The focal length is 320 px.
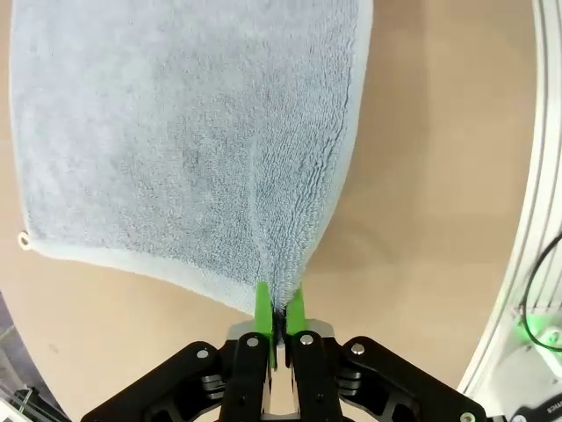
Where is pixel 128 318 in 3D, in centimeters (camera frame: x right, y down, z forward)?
(-14.9, 10.0, 27.8)

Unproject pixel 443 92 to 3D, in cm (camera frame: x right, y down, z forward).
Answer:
(9.9, -7.6, 16.6)

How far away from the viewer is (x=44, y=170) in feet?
0.786

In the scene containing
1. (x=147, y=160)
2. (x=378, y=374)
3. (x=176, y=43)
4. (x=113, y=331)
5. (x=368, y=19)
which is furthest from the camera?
(x=113, y=331)

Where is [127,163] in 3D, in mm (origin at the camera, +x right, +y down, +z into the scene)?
(-115, -40, 220)

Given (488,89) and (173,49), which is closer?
(488,89)

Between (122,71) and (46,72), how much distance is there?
0.311 ft

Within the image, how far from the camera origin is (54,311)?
1.009 ft

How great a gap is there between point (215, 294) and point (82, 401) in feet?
1.278

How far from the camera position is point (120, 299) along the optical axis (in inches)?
10.65

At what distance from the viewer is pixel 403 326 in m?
0.225

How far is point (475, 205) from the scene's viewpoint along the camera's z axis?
0.606ft

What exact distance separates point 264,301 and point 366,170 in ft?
0.353

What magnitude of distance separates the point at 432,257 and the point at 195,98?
0.633ft

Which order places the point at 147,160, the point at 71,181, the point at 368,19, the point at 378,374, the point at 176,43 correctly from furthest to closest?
the point at 71,181
the point at 147,160
the point at 176,43
the point at 368,19
the point at 378,374

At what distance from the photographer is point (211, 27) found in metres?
0.176

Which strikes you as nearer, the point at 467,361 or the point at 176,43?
the point at 176,43

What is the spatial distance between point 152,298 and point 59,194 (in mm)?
131

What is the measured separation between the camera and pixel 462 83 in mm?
161

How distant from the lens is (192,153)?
208 millimetres

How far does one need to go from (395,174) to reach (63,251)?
306mm

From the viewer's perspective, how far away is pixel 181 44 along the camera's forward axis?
18.3cm

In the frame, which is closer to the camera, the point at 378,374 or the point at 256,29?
the point at 378,374
